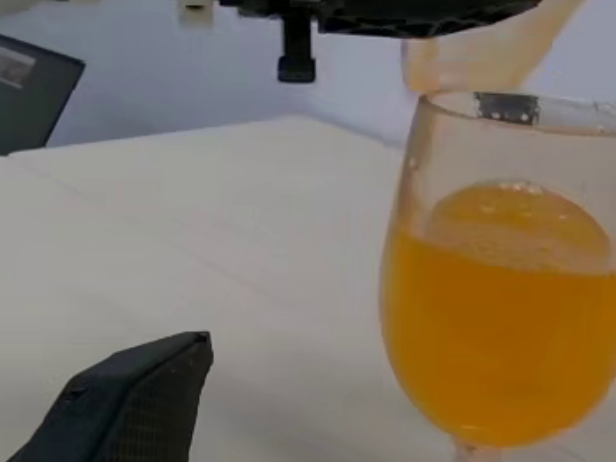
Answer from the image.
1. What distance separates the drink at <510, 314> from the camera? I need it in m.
About 0.165 m from the camera.
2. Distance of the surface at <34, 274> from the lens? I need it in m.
Maybe 0.467 m.
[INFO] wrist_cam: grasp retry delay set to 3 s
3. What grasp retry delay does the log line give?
3 s
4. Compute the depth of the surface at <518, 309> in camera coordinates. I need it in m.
The depth is 0.165 m.
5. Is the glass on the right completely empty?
No, it isn't.
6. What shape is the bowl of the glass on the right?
Rounded, like a wine glass
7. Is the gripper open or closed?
The gripper looks open, with its dark fingers spread apart.
